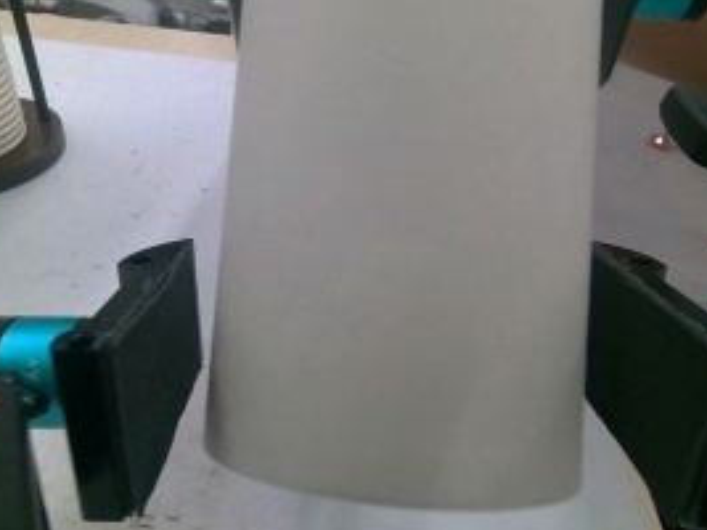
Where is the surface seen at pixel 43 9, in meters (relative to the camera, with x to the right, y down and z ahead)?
(-1.244, -1.025, 2.256)

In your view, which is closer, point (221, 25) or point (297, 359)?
point (297, 359)

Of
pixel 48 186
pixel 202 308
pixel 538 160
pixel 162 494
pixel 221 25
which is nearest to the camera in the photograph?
pixel 538 160

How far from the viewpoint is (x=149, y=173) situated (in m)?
0.329

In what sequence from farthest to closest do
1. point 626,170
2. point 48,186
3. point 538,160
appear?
point 626,170
point 48,186
point 538,160

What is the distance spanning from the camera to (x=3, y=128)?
302 millimetres

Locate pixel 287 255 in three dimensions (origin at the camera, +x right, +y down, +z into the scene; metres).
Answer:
(-0.011, -0.001, 0.093)

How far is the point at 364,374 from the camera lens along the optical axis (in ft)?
0.281

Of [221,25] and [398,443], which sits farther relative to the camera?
[221,25]

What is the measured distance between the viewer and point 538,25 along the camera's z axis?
0.239ft

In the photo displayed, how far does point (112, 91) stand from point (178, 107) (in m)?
0.054

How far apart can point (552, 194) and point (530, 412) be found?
2.9cm

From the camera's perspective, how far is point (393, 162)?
0.237 ft

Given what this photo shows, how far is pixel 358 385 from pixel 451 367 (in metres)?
0.020

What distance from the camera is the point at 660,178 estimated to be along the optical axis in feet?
5.475

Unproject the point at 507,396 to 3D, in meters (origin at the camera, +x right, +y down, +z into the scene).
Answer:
(0.020, 0.017, 0.077)

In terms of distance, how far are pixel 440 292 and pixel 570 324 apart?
22 millimetres

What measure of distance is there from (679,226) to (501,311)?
1.632 meters

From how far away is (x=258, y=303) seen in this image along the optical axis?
0.095m

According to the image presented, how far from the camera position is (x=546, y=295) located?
0.078 meters

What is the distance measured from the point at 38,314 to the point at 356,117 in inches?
8.45

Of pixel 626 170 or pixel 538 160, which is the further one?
pixel 626 170

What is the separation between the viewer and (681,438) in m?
0.078
